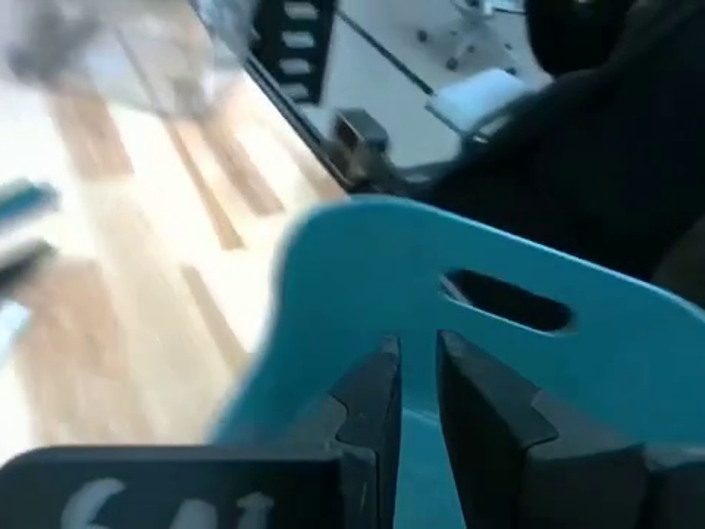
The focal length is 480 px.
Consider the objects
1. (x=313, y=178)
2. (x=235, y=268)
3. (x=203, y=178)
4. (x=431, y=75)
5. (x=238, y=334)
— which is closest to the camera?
(x=238, y=334)

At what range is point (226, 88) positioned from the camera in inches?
18.60

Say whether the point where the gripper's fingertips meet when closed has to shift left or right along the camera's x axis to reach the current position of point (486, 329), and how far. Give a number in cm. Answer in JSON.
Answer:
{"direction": "right", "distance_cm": 4.9}

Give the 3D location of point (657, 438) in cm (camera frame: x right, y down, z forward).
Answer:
(13.2, 7.6, 19.9)

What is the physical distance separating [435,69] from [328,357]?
3.104 meters

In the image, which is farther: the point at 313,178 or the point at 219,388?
the point at 313,178

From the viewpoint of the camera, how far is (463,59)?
10.471 ft

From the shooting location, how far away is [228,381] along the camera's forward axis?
0.261 m

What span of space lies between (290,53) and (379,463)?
80.0cm

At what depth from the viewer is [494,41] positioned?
11.152 feet

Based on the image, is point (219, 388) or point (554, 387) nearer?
point (554, 387)

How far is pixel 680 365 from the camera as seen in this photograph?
0.187m

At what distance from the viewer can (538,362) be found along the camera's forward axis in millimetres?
222

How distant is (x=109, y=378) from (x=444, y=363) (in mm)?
215

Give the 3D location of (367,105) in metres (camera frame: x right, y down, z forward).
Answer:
(0.082, -0.826, 2.474)

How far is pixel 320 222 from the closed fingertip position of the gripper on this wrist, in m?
0.088

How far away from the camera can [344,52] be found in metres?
2.891

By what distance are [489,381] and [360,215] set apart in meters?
0.124

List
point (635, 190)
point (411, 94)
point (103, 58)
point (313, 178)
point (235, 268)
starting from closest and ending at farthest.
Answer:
point (235, 268) < point (313, 178) < point (103, 58) < point (635, 190) < point (411, 94)

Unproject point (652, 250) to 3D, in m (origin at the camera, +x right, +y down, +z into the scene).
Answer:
(0.415, -0.019, 0.636)

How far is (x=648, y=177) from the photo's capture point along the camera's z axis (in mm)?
627

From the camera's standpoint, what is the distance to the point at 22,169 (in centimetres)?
34.1

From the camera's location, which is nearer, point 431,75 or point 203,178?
point 203,178

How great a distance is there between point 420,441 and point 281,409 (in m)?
0.081

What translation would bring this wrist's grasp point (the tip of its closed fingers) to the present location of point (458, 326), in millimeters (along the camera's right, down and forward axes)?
(36, 10, 116)

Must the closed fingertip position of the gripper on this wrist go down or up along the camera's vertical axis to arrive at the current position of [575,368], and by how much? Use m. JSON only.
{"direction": "down", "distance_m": 0.028}

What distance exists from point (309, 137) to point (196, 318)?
22.7 cm
